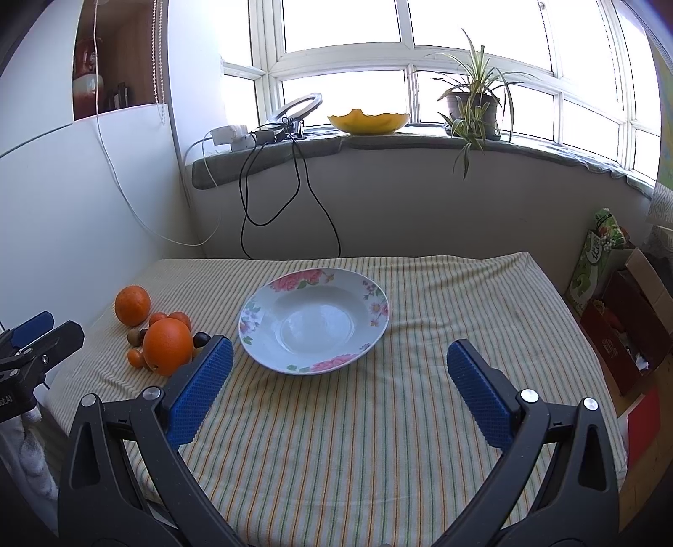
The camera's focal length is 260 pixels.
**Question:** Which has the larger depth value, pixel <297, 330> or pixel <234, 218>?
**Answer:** Pixel <234, 218> lies farther out.

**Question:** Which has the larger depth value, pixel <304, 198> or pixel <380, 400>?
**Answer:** Pixel <304, 198> lies farther out.

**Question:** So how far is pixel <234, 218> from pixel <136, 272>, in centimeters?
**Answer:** About 29.1cm.

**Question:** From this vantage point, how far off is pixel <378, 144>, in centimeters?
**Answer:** Pixel <378, 144> sits about 49.7cm away.

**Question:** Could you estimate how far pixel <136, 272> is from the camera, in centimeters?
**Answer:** Pixel <136, 272> sits about 46.2cm away.

